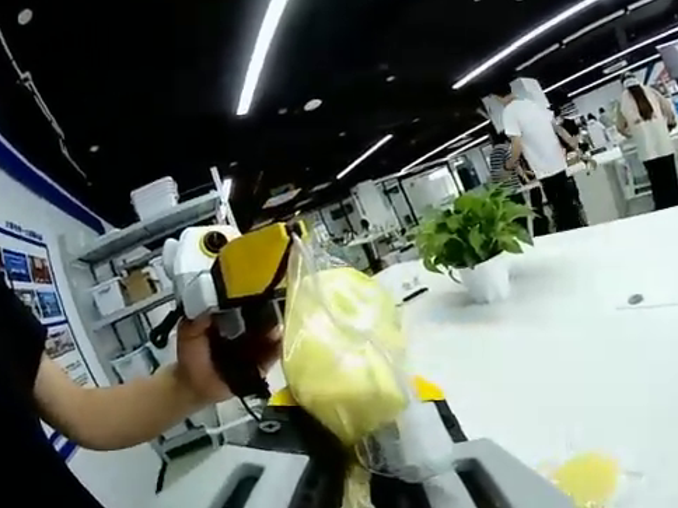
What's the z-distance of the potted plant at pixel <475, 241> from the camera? About 678 mm.
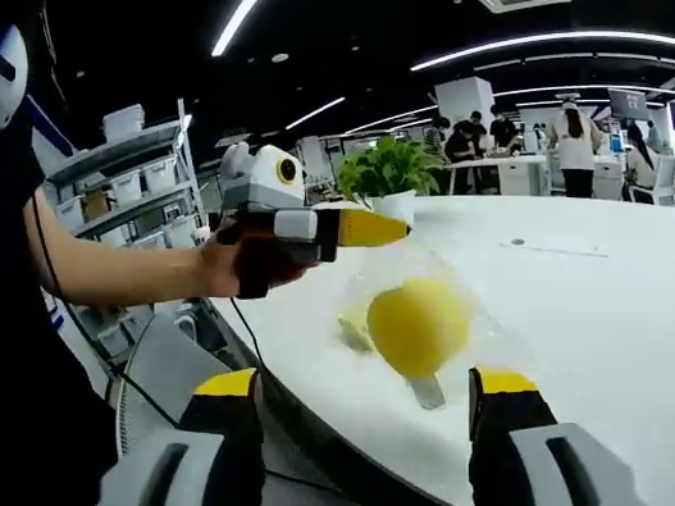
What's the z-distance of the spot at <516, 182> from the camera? About 2597 mm.
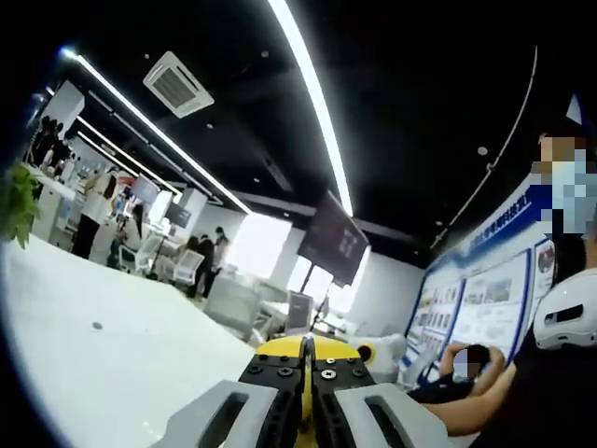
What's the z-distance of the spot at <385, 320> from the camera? About 4050 mm.
